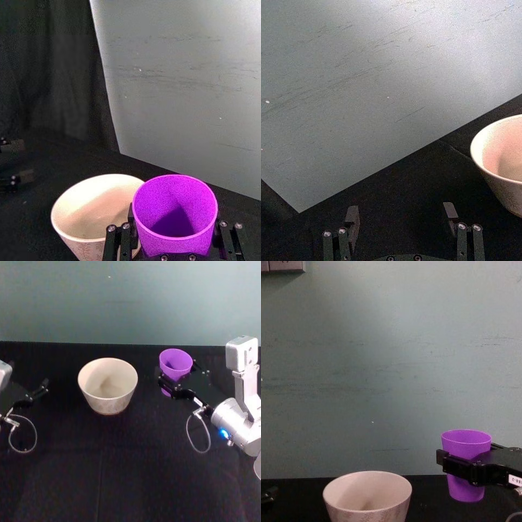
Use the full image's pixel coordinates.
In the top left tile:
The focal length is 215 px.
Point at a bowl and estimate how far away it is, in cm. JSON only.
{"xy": [90, 209], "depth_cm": 33.7}
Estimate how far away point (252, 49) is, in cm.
57.9
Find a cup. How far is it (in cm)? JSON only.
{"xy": [174, 209], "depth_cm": 16.0}
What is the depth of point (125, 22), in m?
0.785
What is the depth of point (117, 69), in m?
0.882
